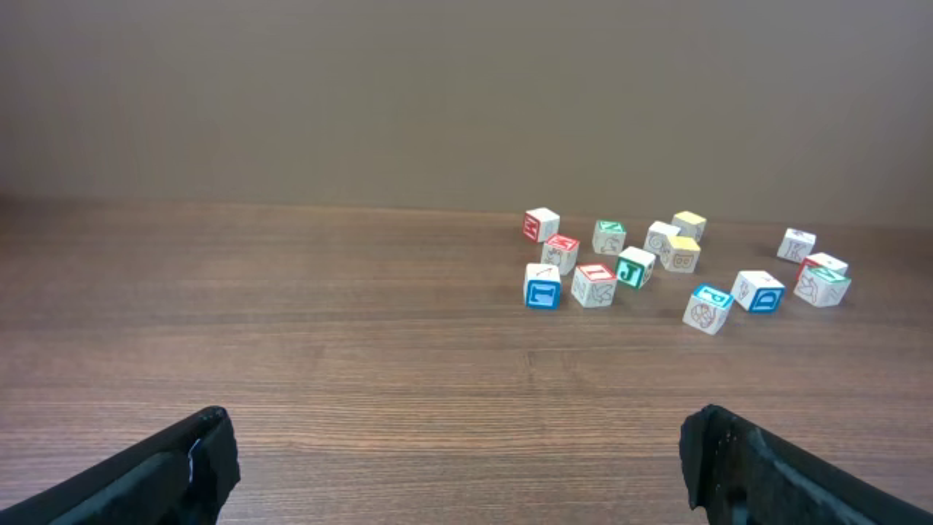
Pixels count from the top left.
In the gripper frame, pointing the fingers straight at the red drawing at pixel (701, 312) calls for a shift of 211 millimeters right and 154 millimeters down.
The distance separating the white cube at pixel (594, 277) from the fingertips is 365 millimeters.
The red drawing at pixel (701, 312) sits 391 millimeters from the gripper's fingertips.
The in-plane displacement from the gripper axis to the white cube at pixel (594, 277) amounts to 118 millimeters right and 133 millimeters down.
